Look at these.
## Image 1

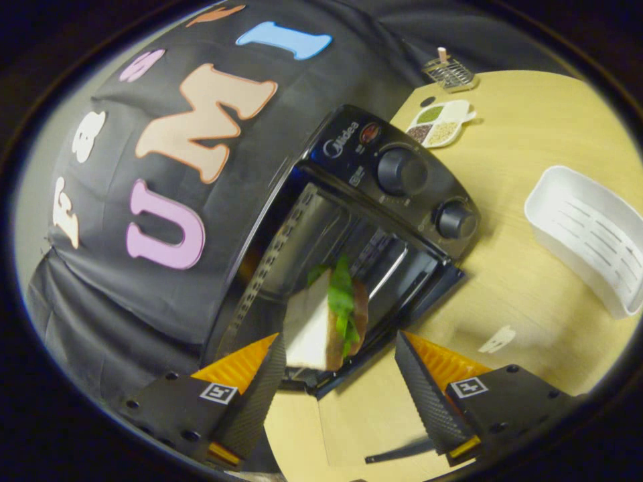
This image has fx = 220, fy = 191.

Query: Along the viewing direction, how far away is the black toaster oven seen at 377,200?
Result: 0.152 metres
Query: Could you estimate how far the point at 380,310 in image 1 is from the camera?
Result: 0.233 metres
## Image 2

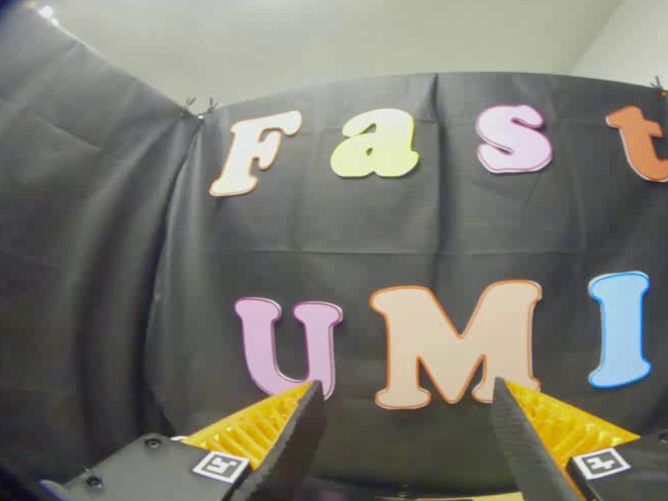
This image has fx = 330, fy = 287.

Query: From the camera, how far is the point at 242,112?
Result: 1.164 metres
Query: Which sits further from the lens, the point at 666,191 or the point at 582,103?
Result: the point at 582,103
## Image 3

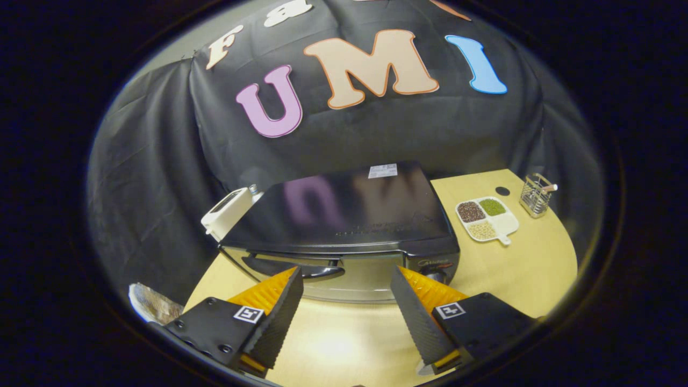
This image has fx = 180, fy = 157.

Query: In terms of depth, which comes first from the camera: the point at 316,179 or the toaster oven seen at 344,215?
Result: the toaster oven seen at 344,215
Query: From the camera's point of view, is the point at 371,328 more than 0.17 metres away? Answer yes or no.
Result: yes
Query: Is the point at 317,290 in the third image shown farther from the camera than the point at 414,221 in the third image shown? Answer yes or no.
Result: yes
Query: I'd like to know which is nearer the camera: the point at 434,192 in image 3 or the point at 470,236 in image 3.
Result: the point at 434,192 in image 3
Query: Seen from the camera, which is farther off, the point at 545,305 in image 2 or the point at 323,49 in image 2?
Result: the point at 323,49 in image 2
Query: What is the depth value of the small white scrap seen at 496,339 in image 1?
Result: 0.138 metres
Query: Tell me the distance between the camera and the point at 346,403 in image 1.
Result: 0.239 metres
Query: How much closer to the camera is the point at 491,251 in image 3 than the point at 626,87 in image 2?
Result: 0.382 metres
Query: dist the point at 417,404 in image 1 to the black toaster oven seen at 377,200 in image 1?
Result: 0.151 metres
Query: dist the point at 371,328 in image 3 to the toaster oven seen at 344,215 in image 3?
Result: 0.251 metres
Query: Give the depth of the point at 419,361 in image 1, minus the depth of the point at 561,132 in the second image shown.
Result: -0.628 metres
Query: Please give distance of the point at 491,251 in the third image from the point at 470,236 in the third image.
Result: 0.074 metres
